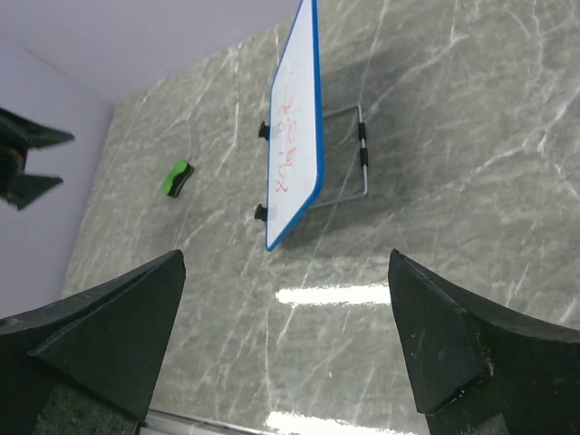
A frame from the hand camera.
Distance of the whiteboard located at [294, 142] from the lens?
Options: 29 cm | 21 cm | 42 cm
42 cm
